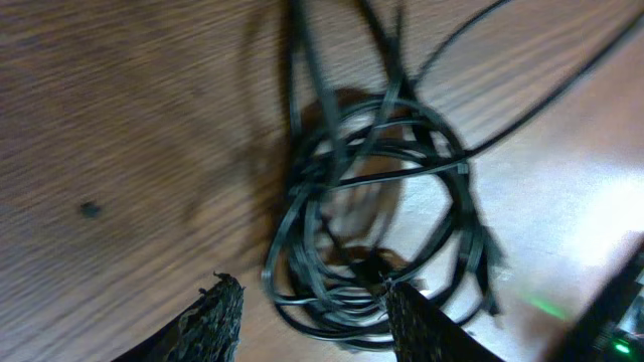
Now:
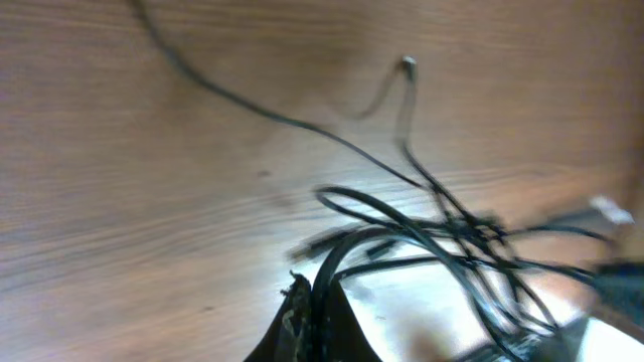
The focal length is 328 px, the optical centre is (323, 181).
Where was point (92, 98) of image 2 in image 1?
out of view
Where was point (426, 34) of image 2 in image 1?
out of view
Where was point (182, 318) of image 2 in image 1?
out of view
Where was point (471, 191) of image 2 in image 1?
[552, 59]
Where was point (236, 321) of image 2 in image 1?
out of view
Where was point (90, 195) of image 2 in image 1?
out of view
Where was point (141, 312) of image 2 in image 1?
out of view
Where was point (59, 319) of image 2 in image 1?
out of view
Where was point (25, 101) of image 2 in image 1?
out of view
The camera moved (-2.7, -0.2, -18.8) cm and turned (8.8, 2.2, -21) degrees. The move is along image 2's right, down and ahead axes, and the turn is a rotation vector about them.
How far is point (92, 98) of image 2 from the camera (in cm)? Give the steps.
Same point in image 1: out of view, so can't triangulate
Depth by eye ≈ 21.2 cm
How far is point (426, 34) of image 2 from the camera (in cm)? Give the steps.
Same point in image 1: out of view, so can't triangulate
Depth by eye ≈ 33.0 cm
